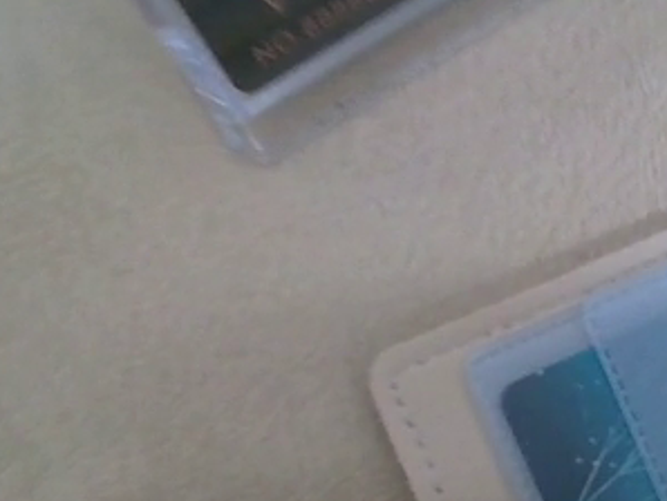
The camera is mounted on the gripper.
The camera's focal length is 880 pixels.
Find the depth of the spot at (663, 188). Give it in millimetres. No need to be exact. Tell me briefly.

Depth: 119 millimetres.

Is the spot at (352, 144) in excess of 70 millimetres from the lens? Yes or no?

yes

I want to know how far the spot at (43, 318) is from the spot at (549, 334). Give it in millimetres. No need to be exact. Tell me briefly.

Roughly 72 millimetres in a straight line.

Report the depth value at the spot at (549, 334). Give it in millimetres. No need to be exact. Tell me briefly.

Close to 118 millimetres.

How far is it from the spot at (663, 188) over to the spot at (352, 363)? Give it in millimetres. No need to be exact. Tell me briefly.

50 millimetres

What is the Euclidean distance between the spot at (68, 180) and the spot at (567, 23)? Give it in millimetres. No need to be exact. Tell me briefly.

I'd say 76 millimetres.

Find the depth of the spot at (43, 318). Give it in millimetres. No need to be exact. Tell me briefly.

About 129 millimetres from the camera.

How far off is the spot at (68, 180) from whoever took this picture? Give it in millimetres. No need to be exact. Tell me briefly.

It's roughly 131 millimetres from the lens.

